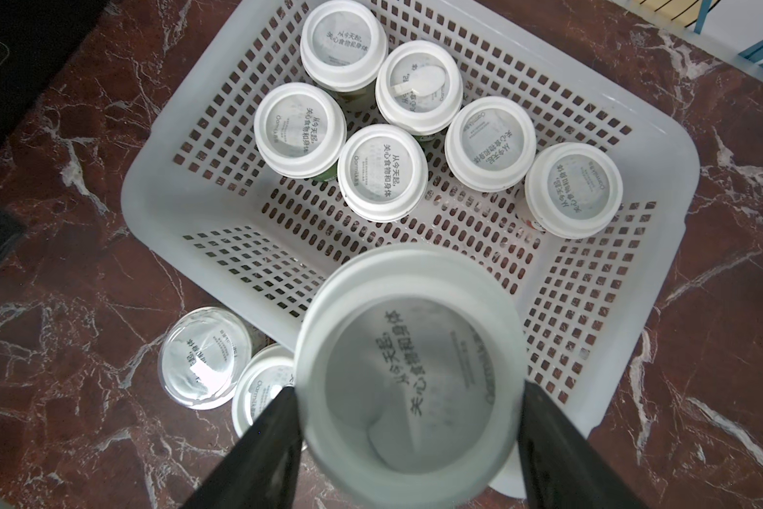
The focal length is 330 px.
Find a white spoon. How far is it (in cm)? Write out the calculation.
Pixel: (426, 78)
Edge pixels: (394, 96), (445, 70)
Size in the image = √((445 − 394)² + (96 − 70)²) = 57 px
Real size ≈ 4.6 cm
Distance = focal length × real size ÷ size in the image = 330 × 4.6 ÷ 57 = 26.6 cm
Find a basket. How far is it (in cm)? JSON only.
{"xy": [254, 232], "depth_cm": 30.6}
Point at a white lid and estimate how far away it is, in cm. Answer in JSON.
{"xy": [490, 143], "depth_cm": 26.5}
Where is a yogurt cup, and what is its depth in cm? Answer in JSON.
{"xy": [568, 200], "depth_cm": 25.1}
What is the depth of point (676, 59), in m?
0.361
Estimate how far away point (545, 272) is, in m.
0.309
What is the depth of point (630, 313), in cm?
21.8
